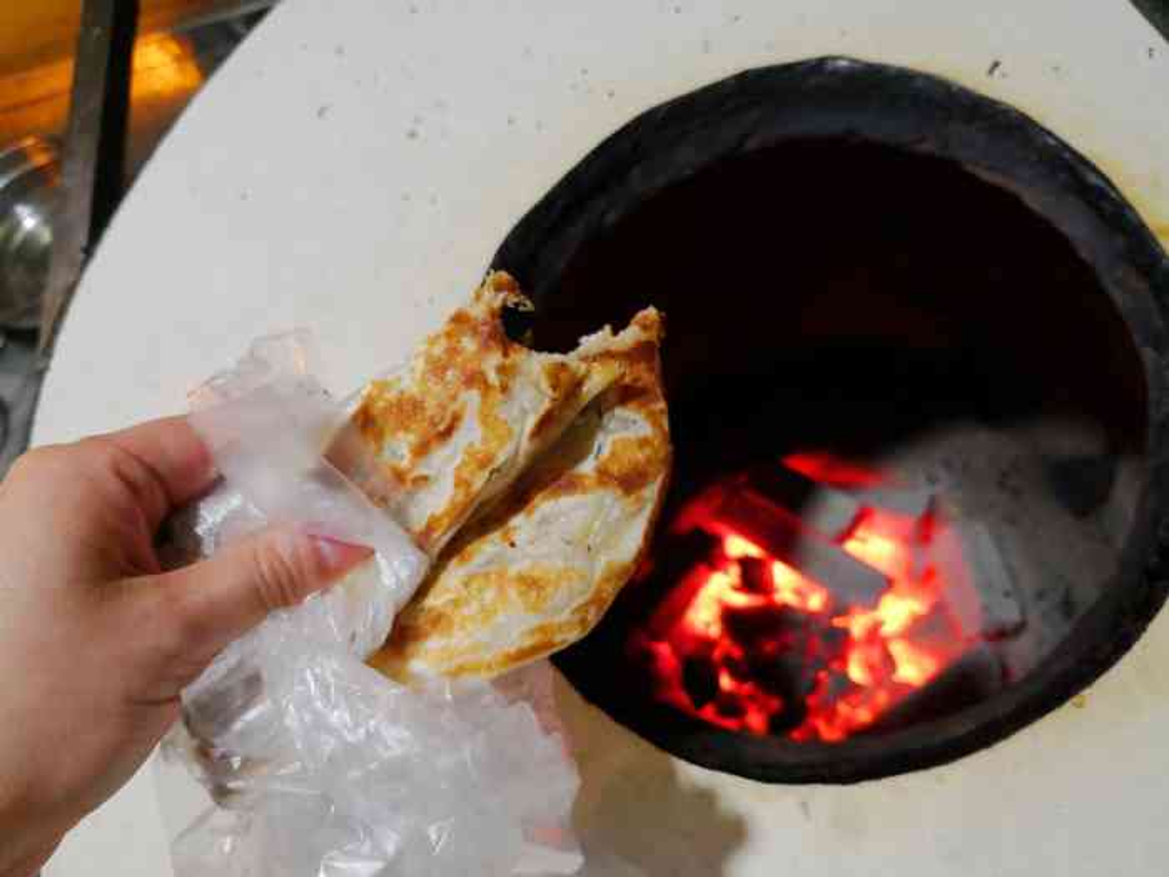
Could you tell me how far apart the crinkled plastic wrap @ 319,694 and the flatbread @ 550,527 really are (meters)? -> 0.088 meters
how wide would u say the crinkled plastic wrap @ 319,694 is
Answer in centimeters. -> 16.2 centimeters
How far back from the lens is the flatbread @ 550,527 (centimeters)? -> 49.1 centimeters
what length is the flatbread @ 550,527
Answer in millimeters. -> 138 millimeters
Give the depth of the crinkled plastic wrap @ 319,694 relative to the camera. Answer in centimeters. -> 45.9 centimeters
